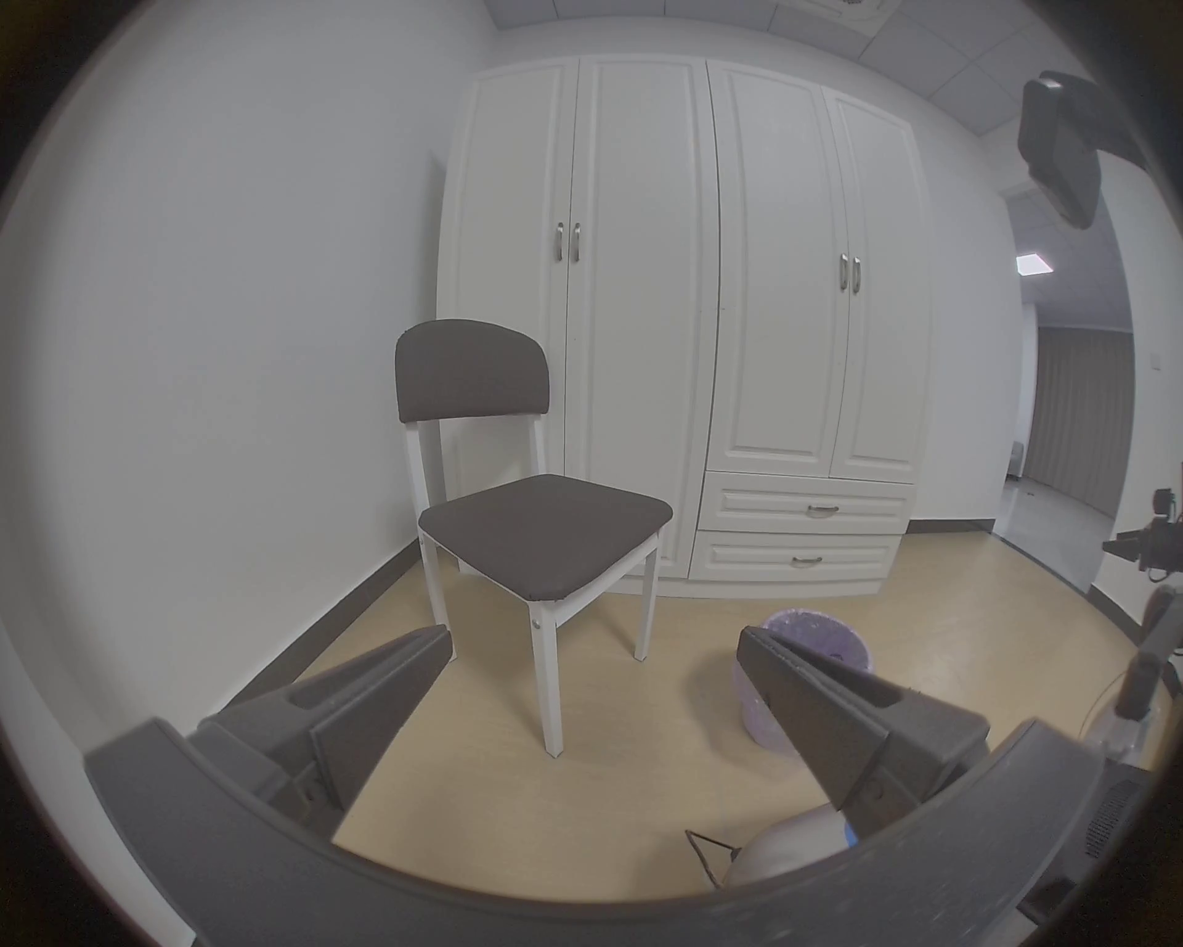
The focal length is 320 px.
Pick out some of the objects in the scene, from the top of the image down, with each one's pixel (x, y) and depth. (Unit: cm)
- chair with brown seat: [556, 543], 47.1 cm
- purple trash bin: [822, 633], 55.3 cm

